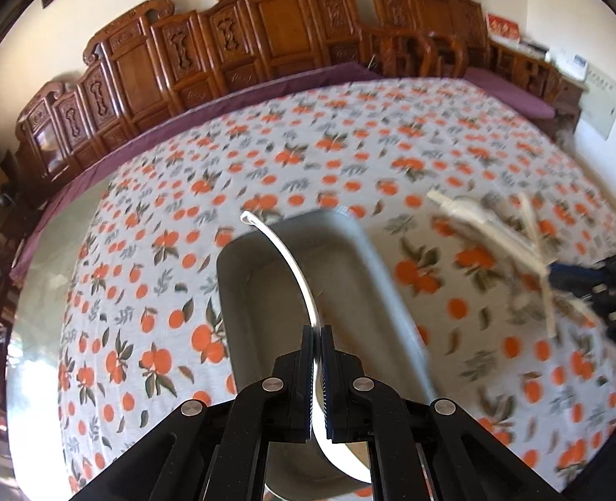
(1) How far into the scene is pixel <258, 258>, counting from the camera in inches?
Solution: 9.6 inches.
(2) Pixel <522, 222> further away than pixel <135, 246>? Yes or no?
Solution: No.
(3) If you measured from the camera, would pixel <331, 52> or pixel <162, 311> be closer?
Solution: Pixel <162, 311>.
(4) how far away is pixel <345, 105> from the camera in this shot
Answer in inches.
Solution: 18.1 inches.
